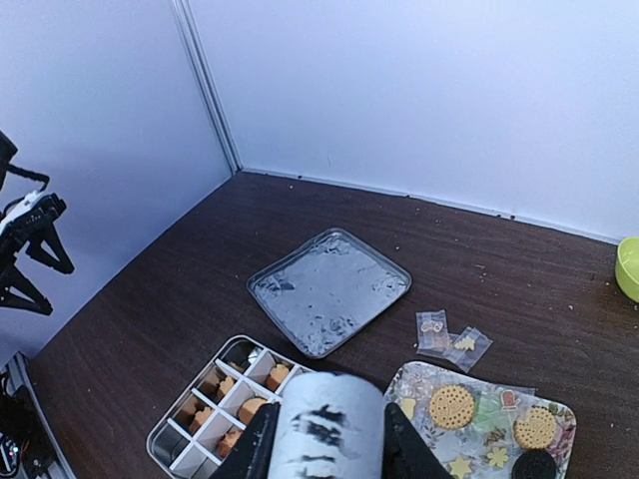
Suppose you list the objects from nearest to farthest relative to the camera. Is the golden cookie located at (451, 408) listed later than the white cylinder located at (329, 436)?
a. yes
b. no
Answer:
a
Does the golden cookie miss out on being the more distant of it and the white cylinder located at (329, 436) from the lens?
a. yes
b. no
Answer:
b
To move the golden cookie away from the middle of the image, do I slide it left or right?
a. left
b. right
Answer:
b
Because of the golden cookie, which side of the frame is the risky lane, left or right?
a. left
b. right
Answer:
b
